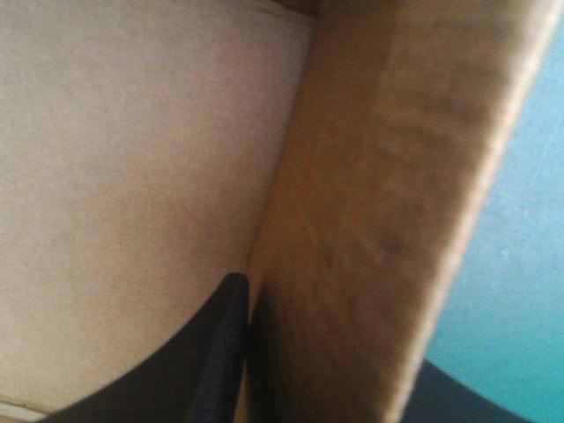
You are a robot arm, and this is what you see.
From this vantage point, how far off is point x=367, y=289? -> It's 2.6 inches away.
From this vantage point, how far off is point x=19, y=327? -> It's 6.7 inches away.
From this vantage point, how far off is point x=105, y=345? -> It's 6.8 inches away.
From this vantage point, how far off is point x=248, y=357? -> It's 4.7 inches away.
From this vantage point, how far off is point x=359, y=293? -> It's 2.6 inches away.
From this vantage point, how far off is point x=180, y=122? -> It's 6.0 inches away.
